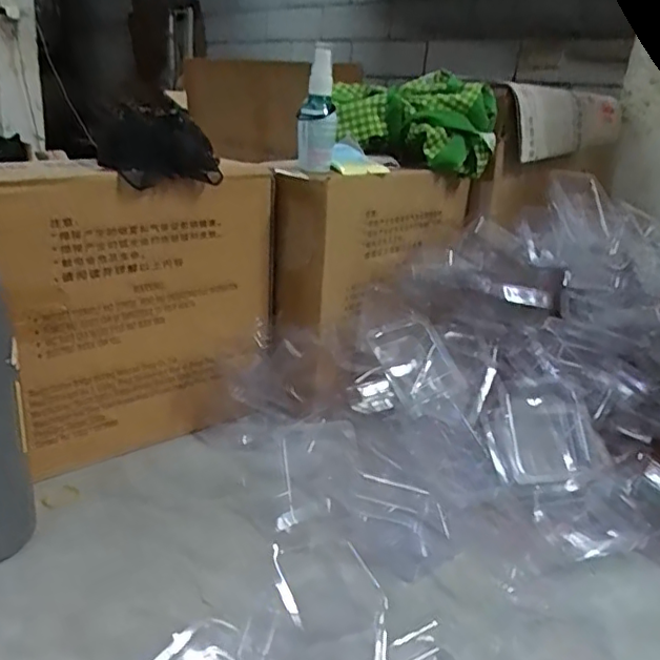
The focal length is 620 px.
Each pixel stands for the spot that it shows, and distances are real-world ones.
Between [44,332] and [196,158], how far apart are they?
20.0cm

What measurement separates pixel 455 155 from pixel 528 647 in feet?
1.702

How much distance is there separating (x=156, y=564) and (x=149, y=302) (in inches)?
9.27

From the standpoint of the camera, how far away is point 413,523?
1.760ft

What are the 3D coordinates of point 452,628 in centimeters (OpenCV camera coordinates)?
(8.6, 21.1, 43.8)

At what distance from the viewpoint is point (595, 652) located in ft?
1.400

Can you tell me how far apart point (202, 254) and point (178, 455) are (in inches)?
8.01

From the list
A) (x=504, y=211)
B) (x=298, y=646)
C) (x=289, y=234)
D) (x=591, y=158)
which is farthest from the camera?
(x=591, y=158)

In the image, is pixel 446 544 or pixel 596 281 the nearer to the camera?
pixel 446 544

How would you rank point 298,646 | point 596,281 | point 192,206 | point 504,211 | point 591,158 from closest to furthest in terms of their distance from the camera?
point 298,646 < point 192,206 < point 596,281 < point 504,211 < point 591,158

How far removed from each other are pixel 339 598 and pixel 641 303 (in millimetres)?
449

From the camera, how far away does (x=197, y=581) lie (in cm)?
46.4

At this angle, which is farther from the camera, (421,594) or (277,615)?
(421,594)

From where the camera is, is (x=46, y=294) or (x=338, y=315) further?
(x=338, y=315)

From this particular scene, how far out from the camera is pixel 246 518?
1.768ft

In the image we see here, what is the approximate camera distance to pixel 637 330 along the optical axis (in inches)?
26.27

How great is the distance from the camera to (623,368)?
0.680 m

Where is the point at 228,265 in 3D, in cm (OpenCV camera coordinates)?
(-10.3, -6.6, 63.0)

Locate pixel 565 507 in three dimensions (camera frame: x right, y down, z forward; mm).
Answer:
(203, 152, 533)

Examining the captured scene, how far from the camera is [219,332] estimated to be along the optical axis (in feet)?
2.094

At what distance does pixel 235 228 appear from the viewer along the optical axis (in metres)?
0.630

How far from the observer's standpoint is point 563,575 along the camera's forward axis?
48.9cm

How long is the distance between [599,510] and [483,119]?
1.464ft
